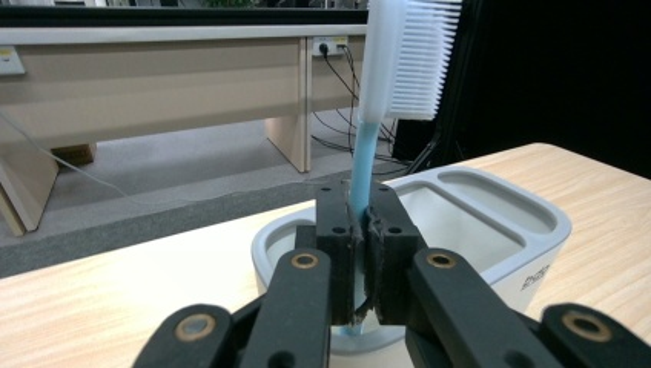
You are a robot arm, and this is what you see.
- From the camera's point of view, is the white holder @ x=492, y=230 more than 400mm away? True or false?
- false
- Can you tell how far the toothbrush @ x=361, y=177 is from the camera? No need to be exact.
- 92mm
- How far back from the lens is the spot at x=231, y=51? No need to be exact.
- 1321mm
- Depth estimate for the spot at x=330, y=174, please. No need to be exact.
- 1796mm
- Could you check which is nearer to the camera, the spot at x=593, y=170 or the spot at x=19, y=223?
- the spot at x=593, y=170
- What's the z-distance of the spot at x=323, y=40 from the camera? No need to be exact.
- 1446mm
